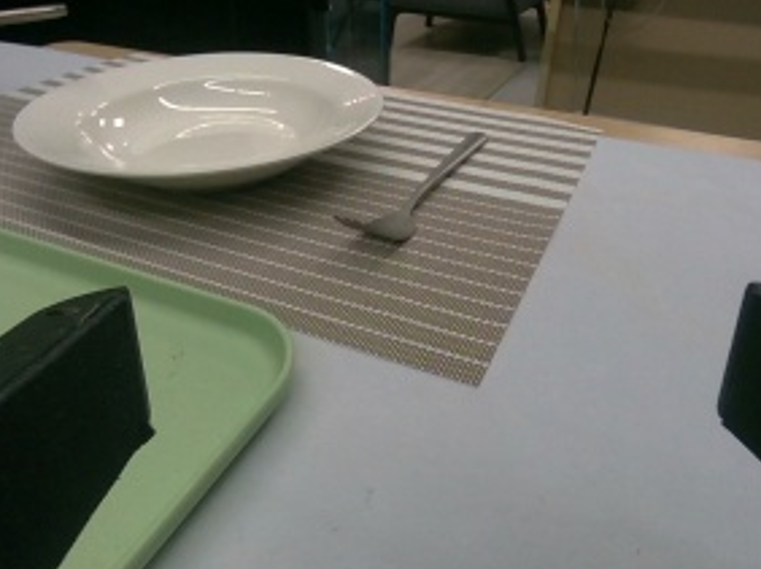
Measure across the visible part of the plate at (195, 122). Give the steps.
True size ≈ 20.2 cm
Edges: (17, 121), (373, 121)
Apparent size = 373 − 17 = 356 px
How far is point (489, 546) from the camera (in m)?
0.166
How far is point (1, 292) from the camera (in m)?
0.253
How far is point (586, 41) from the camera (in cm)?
139.4
